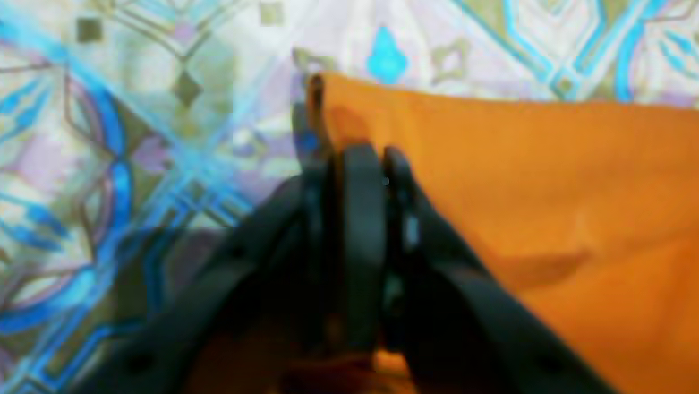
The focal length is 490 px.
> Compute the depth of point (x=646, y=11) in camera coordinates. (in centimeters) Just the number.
17.5
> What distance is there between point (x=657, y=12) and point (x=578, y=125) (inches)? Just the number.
2.5
